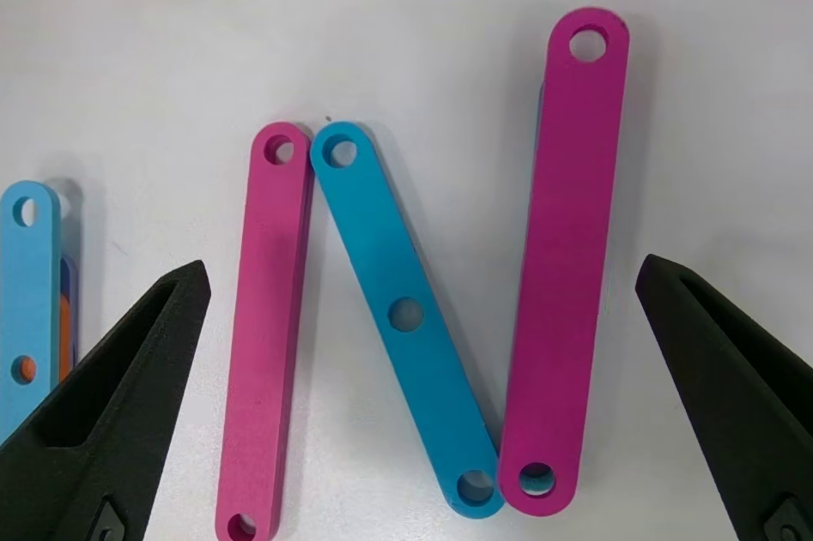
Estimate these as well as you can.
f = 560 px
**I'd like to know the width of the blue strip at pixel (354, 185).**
around 1.8 centimetres

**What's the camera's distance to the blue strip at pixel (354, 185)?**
around 15.9 centimetres

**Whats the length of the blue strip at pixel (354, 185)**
around 11.6 centimetres

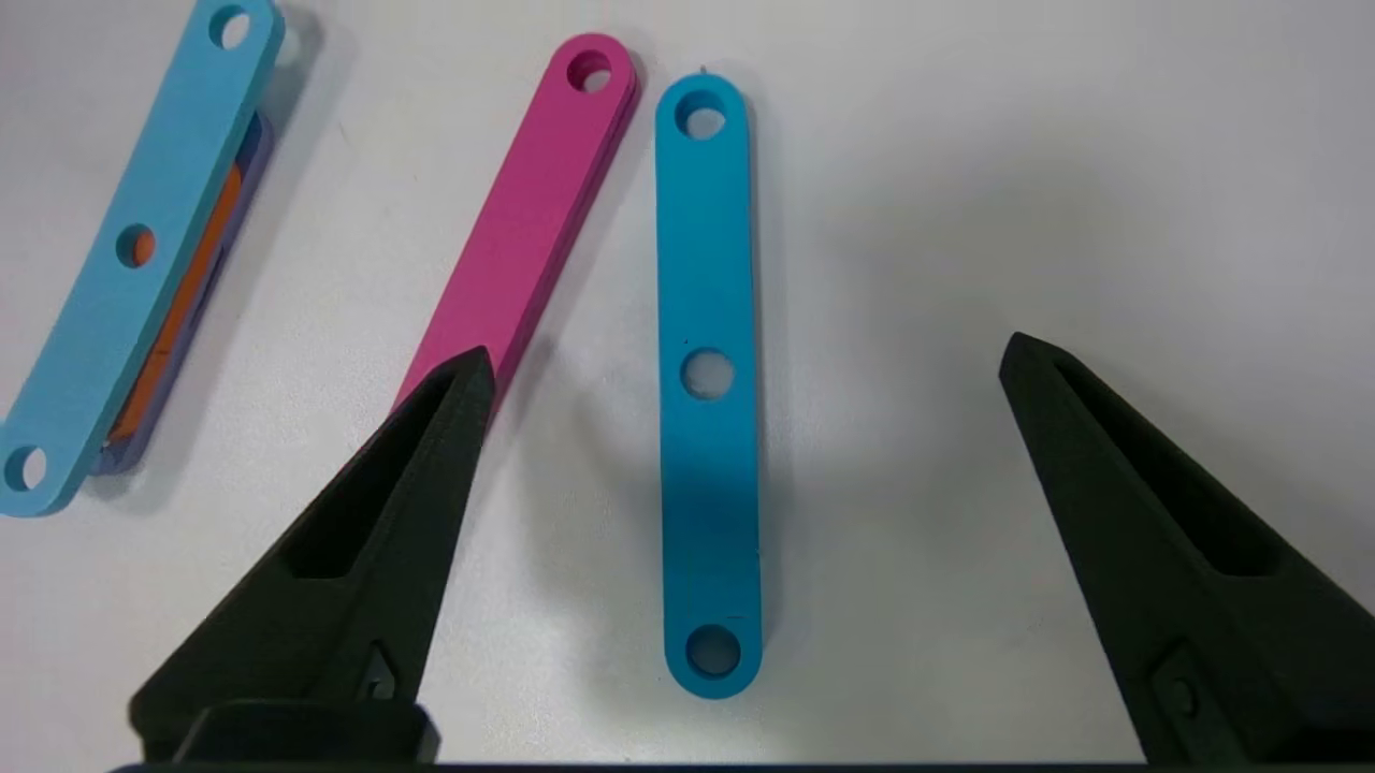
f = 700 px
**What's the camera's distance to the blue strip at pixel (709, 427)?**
around 13.0 centimetres

